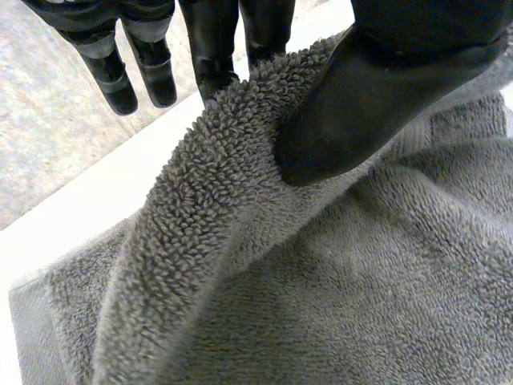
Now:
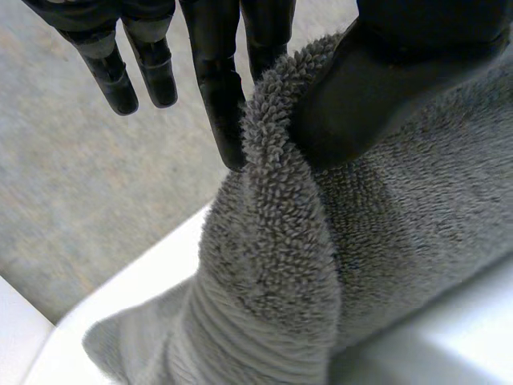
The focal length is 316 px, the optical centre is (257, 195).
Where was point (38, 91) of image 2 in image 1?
out of view
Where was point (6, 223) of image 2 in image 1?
out of view
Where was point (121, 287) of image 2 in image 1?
out of view
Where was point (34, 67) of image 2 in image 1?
out of view
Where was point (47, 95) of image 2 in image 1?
out of view
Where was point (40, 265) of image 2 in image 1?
out of view
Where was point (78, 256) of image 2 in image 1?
out of view
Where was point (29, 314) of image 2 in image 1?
out of view
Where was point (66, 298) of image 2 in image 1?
out of view
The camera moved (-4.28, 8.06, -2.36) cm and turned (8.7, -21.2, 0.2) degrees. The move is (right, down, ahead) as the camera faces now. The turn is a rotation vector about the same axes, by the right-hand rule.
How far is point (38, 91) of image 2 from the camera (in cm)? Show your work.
Match in image 1: out of view, so can't triangulate
Depth by eye ≈ 55.2 cm
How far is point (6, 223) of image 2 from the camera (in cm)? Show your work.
Match in image 1: out of view, so can't triangulate
Depth by eye ≈ 55.6 cm
